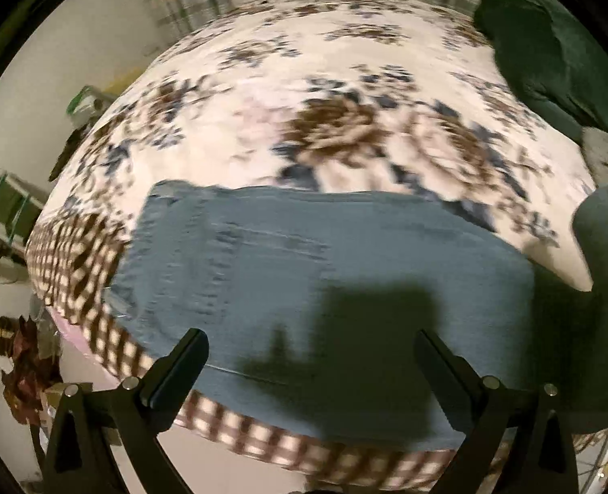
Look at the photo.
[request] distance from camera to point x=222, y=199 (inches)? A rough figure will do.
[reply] 12 in.
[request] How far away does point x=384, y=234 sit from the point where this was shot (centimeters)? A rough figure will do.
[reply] 26 cm.
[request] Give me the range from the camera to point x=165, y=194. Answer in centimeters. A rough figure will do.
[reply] 32 cm.
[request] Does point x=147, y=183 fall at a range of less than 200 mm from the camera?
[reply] No.
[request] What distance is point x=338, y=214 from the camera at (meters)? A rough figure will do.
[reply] 0.28 m.
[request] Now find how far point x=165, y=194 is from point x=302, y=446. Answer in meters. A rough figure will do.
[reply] 0.36 m.
